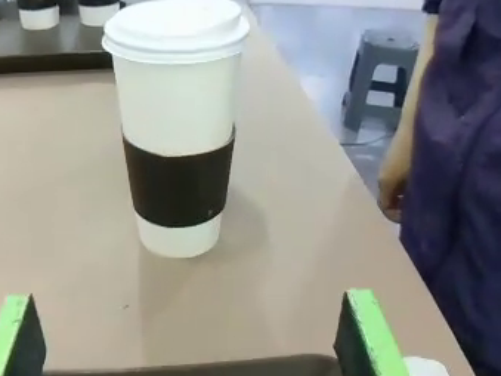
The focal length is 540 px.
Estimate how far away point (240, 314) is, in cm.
32.9
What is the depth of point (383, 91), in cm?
252.6
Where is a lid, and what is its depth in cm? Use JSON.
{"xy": [188, 28], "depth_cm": 29.0}
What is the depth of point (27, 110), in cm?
57.8
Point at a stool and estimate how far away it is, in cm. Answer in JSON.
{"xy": [395, 49], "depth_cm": 222.2}
